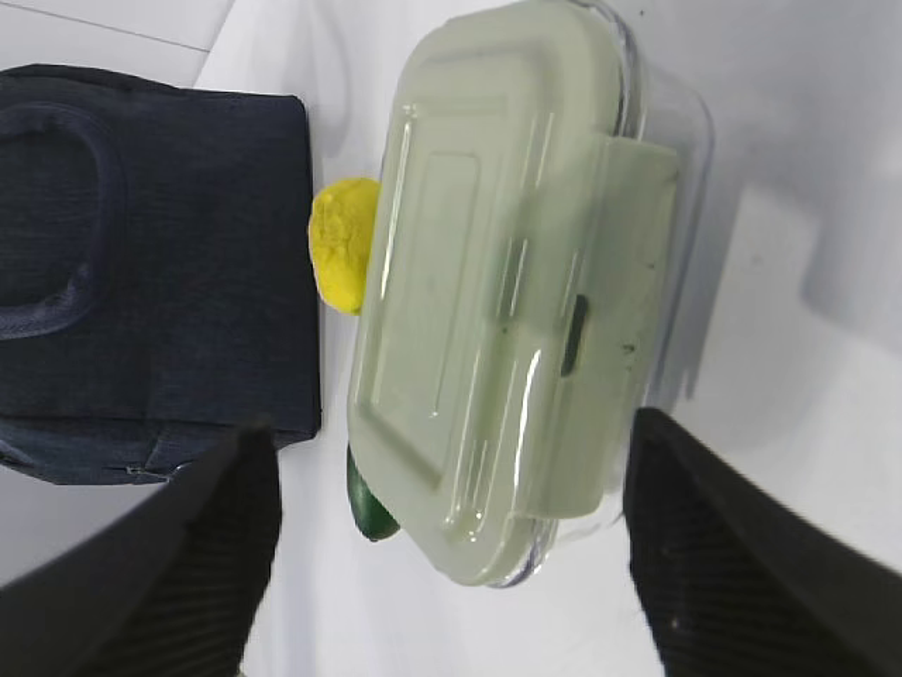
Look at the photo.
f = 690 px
Would the gripper be moving toward the lunch box @ x=508, y=282 if it traveled left?
Answer:
No
Say right or left: which way should the bag @ x=157, y=254 move to be centred horizontally in this photo?
Answer:
Right
Taking the lemon as the reference point, is the bag @ x=157, y=254 to the right or to the left in the picture?
Answer:
Left
i need to know: does the lemon go farther from the camera or closer to the camera when it's moved to the lunch box @ x=508, y=282?
Answer:
Closer
Imagine the robot picked up the bag @ x=157, y=254 and placed it at the lunch box @ x=508, y=282. Would it have moved the object closer to the camera or farther from the camera?
Answer:
Closer
